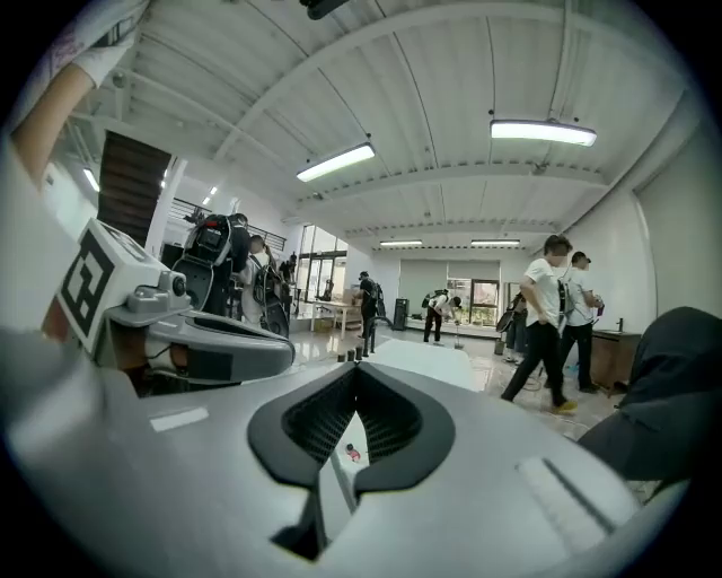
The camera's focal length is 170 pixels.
Question: I'm trying to tell which is farther from the camera, the spot at pixel (331, 201) or the spot at pixel (308, 164).
Answer: spot at pixel (331, 201)

Question: Distance of the spot at pixel (492, 368) from camera < 4 metres? Return a boolean.
Answer: True

Question: I'd like the distance from the camera to the spot at pixel (454, 369). (Unit: m) Leave out the unit.
Answer: 0.96

Question: For this image, determine the depth of the spot at pixel (428, 173). (Unit: m) Leave out the unit.
Answer: 2.10

